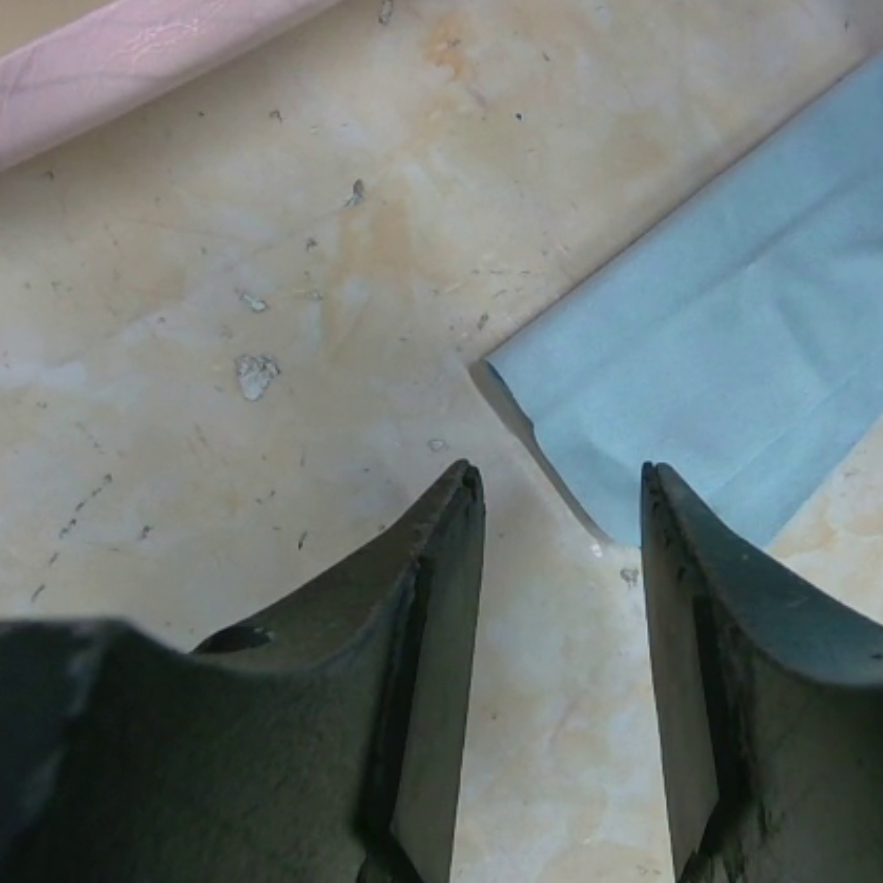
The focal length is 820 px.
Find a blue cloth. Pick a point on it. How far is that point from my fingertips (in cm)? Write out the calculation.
Where the fingertips would meet: at (562, 485), depth ≈ 14.9 cm
Blue cloth: at (757, 347), depth ≈ 19.7 cm
Ahead = object depth - fingertip depth = 19.7 - 14.9 = 4.8 cm
Right of the fingertips ≈ 4.7 cm
Down from the fingertips ≈ -2.7 cm
Distance = √(ahead² + right² + down²) = √(4.8² + 4.7² + (-2.7)²) = 7.2 cm
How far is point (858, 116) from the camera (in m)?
0.214
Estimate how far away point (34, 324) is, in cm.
15.2
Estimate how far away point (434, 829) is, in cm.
9.4
